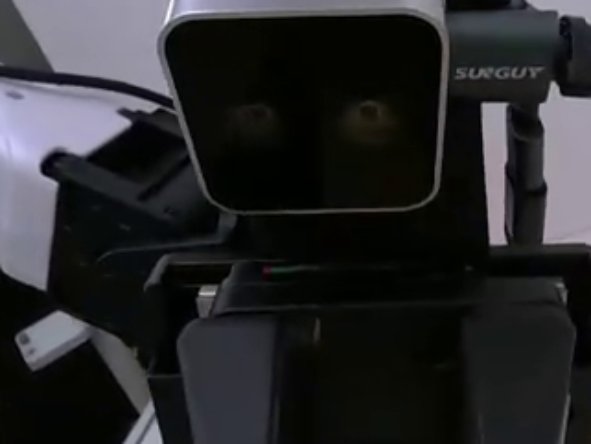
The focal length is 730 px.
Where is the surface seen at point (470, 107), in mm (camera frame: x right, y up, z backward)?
(32, 21, -133)

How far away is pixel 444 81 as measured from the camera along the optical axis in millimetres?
112

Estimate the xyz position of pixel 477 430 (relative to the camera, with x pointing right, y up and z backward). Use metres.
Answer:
(0.030, -0.035, -0.116)

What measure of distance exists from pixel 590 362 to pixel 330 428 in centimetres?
5.9

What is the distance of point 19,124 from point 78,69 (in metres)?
0.587

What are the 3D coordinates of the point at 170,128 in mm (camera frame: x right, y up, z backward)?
(-46, 35, -286)

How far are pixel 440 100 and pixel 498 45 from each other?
0.044 ft

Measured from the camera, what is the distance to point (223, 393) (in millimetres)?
127

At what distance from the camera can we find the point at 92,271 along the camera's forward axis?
0.244 metres

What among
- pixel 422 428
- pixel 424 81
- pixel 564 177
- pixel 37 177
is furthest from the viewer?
pixel 564 177

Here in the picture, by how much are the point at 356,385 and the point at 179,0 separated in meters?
0.078

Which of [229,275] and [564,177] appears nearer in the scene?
[229,275]

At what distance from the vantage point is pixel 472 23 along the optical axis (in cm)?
11.6

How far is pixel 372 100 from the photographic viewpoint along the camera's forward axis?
115mm

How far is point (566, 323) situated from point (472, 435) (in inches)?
1.21

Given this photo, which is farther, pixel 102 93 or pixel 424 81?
pixel 102 93

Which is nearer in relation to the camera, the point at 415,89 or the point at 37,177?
the point at 415,89

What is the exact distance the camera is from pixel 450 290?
0.144 metres

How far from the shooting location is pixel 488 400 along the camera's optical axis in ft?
0.391

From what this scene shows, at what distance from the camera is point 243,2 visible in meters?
0.108

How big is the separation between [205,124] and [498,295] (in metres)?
0.065

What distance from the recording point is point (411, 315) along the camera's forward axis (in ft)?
0.452

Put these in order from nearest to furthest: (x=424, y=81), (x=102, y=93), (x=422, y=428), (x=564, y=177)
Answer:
(x=424, y=81) → (x=422, y=428) → (x=102, y=93) → (x=564, y=177)
